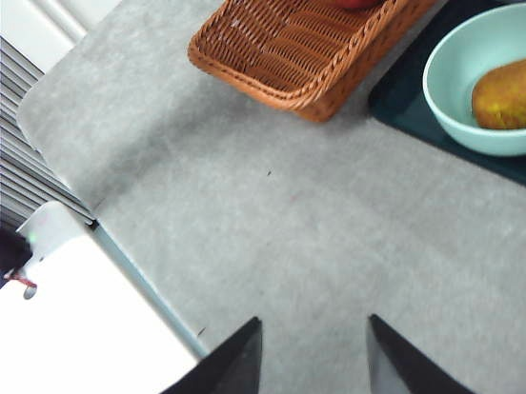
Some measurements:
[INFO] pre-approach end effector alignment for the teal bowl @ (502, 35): Right 15cm, then up 9cm.
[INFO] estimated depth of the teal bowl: 34cm.
